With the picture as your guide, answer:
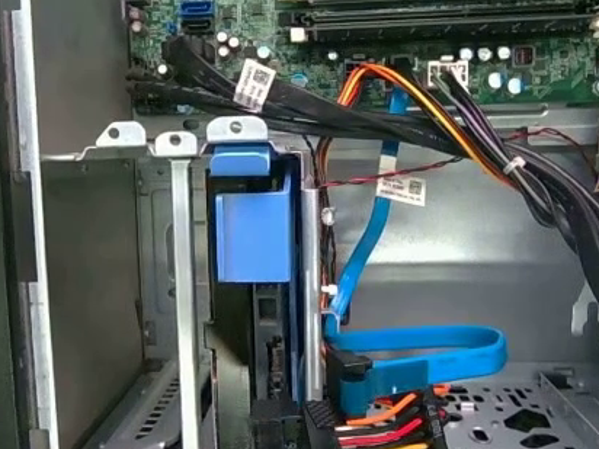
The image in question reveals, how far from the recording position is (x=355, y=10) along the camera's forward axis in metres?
0.288

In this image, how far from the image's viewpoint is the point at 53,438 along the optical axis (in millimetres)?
167

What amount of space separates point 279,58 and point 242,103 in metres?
0.069

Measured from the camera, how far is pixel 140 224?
1.059ft

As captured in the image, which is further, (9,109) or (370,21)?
(370,21)

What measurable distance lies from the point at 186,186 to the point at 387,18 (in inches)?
6.56

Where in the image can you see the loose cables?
(390, 407)

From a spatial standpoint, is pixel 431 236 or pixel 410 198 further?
pixel 431 236

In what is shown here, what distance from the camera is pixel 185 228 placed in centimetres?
17.0

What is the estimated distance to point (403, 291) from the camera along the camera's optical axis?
1.083 feet

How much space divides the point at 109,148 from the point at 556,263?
0.835 feet

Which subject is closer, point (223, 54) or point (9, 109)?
point (9, 109)

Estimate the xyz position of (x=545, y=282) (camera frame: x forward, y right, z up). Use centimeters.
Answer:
(32.6, 13.4, -3.2)

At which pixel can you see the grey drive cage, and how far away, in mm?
[106, 301], 267 mm

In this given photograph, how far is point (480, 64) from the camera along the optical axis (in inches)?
11.55

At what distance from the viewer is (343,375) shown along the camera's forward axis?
17.0cm

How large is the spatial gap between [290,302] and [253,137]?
0.052 m

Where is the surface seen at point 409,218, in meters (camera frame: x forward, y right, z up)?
(0.325, 0.060, 0.003)

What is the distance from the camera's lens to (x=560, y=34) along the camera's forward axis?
291 mm

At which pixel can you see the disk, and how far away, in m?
[243, 218], 0.167 m
